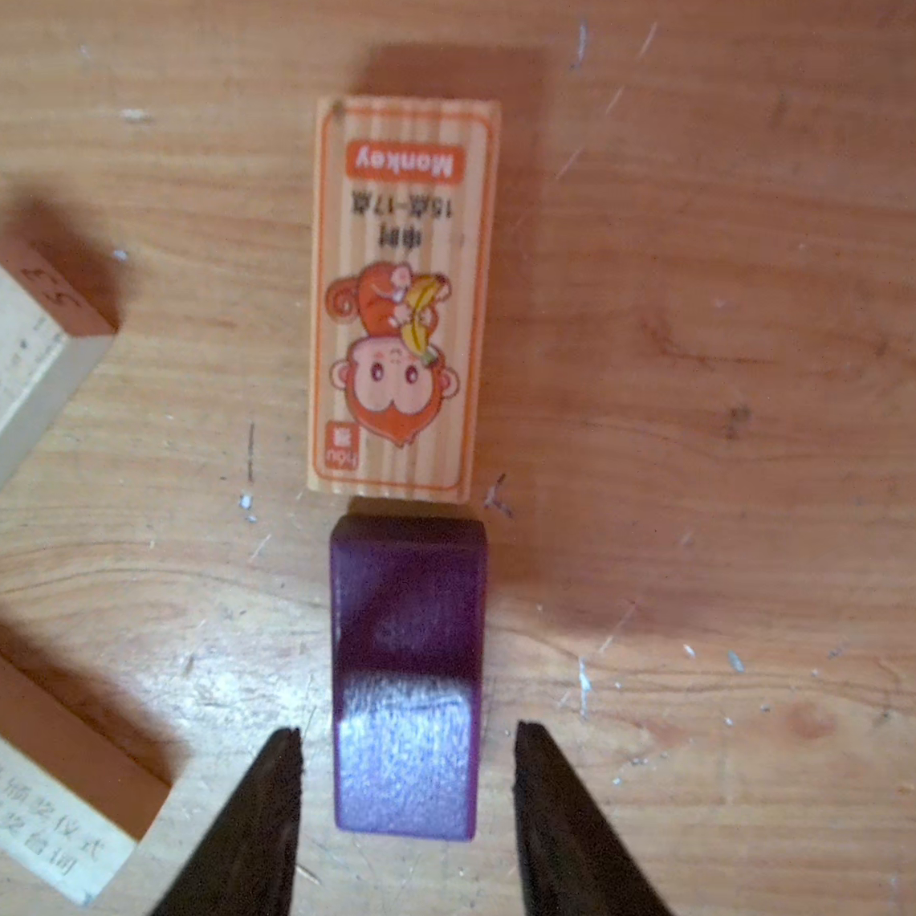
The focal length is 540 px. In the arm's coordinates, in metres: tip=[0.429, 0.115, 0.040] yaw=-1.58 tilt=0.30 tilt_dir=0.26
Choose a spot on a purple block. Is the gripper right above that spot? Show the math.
Purple block: at (405, 671)
Spot straight below the gripper: (414, 748)
Error right in the image: about -0.002 m
Error up in the image: about 0.015 m
Image right, in the arm's axes = (cos(yaw), sin(yaw)) = (cos(-1.58), sin(-1.58)) = (-0.009, -1.000)
Image up, in the arm's axes = (-sin(yaw), cos(yaw)) = (1.000, -0.009)
Move = error right * image right + error up * image up = -0.002 * (-0.009, -1.000) + 0.015 * (1.000, -0.009) = (0.015, 0.002) m
New position = tip + move = (0.429, 0.115) + (0.015, 0.002) = (0.444, 0.117) m
Length of the move = sqrt(0.015^2 + 0.002^2) = 0.015 m
Lined up (within 0.02 m)? 0.015 < 0.02, so yes
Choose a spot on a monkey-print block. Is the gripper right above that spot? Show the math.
Monkey-print block: at (403, 297)
Spot straight below the gripper: (414, 748)
Error right in the image: about -0.003 m
Error up in the image: about 0.075 m
Image right, in the arm's axes = (cos(yaw), sin(yaw)) = (cos(-1.58), sin(-1.58)) = (-0.009, -1.000)
Image up, in the arm's axes = (-sin(yaw), cos(yaw)) = (1.000, -0.009)
Move = error right * image right + error up * image up = -0.003 * (-0.009, -1.000) + 0.075 * (1.000, -0.009) = (0.075, 0.002) m
New position = tip + move = (0.429, 0.115) + (0.075, 0.002) = (0.504, 0.117) m
Length of the move = sqrt(0.075^2 + 0.002^2) = 0.075 m
Lined up (within 0.02 m)? 0.075 >= 0.02, so no
